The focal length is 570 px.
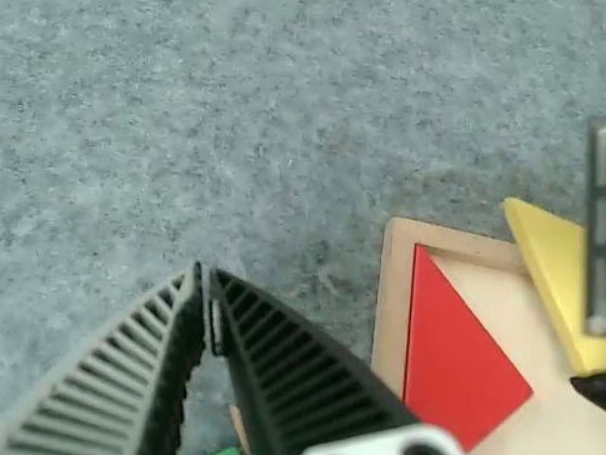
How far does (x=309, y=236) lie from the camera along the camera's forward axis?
0.680 feet

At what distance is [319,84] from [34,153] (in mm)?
109

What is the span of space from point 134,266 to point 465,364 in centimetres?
11.8

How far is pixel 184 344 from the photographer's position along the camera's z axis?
0.352 feet

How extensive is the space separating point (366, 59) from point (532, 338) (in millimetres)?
122

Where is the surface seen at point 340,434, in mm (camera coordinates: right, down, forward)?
(5, 29, 82)

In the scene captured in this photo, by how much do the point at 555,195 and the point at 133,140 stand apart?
16.5 cm

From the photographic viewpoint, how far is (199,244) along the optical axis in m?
0.196

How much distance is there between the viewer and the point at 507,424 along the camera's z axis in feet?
0.675

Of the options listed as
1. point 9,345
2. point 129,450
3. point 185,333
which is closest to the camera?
point 129,450

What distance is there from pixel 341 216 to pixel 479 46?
95mm

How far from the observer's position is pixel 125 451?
0.251 feet

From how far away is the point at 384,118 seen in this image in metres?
0.223

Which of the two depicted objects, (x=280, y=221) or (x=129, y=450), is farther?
(x=280, y=221)

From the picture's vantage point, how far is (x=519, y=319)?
21.6cm

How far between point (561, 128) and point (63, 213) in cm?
19.7

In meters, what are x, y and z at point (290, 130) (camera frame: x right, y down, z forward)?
(-0.005, -0.037, 0.213)

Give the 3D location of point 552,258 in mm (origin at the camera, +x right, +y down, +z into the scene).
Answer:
(85, 10, 204)

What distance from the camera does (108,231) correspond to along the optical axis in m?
0.190

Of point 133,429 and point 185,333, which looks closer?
point 133,429

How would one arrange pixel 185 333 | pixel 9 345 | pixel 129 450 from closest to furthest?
1. pixel 129 450
2. pixel 185 333
3. pixel 9 345

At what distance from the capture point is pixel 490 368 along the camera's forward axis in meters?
0.206
